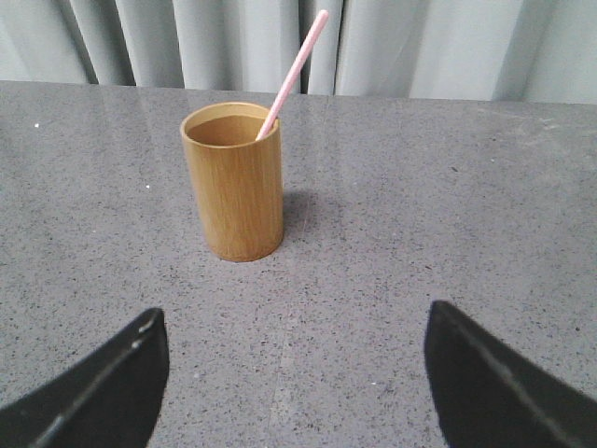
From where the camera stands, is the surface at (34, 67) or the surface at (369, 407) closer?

the surface at (369, 407)

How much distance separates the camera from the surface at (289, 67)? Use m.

~0.707 m

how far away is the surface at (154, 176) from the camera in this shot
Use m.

~0.552 m

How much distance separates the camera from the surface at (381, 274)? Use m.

~0.424 m

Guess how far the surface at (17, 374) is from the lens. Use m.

~0.353 m

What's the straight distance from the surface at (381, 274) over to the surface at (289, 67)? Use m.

~0.407 m

